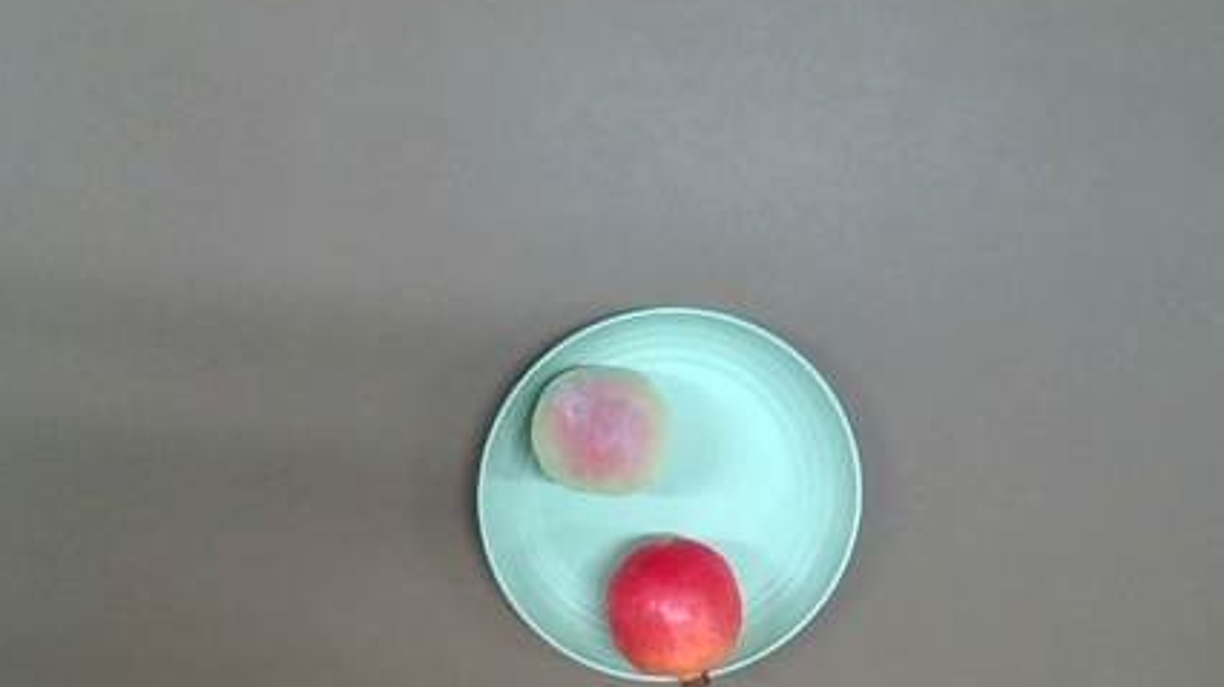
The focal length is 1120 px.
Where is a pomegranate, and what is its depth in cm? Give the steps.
Pixel: (673, 599)
Edge pixels: (646, 674), (703, 545)
Apparent size = sqrt((703 - 646)^2 + (674 - 545)^2) = 141 px
Actual size: about 7.9 cm
Depth = focal length * actual size / apparent size = 1120 * 7.9 / 141 = 62.8 cm
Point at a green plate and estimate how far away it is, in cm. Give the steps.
Pixel: (762, 478)
Edge pixels: (478, 494), (860, 494)
Apparent size = 860 - 478 = 382 px
Actual size: about 22.5 cm
Depth = focal length * actual size / apparent size = 1120 * 22.5 / 382 = 66.0 cm
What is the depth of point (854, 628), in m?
0.689
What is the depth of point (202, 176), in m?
0.642
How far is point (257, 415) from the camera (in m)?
0.662
